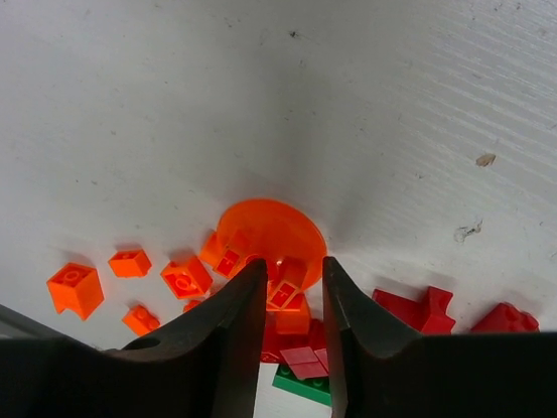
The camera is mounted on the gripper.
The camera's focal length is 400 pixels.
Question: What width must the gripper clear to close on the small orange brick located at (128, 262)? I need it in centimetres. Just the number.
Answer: 1.3

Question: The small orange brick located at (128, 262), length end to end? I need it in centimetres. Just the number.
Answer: 1.9

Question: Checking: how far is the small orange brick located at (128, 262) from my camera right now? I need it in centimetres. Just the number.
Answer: 18.1

